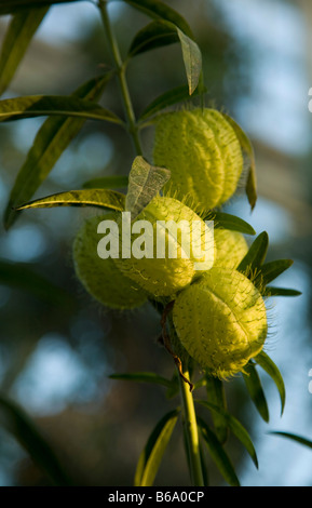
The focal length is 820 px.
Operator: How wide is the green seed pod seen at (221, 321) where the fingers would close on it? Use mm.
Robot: 54 mm
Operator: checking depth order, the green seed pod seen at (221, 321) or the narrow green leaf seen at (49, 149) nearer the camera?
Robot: The green seed pod
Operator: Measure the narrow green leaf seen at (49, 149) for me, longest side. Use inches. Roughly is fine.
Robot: 5 in
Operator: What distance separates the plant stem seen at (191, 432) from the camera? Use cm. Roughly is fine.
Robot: 43 cm
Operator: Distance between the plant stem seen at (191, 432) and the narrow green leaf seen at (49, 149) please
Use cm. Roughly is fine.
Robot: 20 cm
